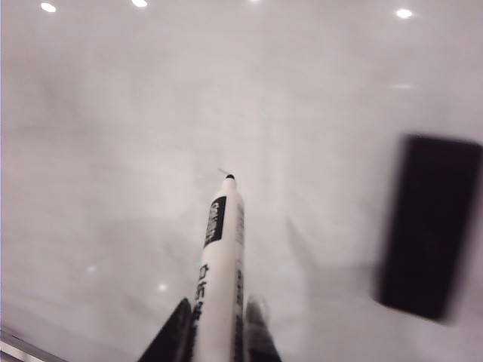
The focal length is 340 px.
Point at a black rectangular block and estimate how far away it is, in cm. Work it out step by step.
Position in the image: (430, 234)
Edges: (409, 313), (446, 138)
Span in pixels = √((446 − 409)² + (313 − 138)²) = 179 px
Actual span ≈ 12.6 cm
Depth = focal length × actual span ÷ span in pixels = 340 × 12.6 ÷ 179 = 23.9 cm
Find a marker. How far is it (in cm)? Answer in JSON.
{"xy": [219, 249], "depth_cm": 11.6}
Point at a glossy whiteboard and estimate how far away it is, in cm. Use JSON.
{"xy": [151, 113], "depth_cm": 32.7}
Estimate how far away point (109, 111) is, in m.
0.346
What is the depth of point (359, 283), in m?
0.283
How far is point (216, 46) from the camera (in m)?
0.288
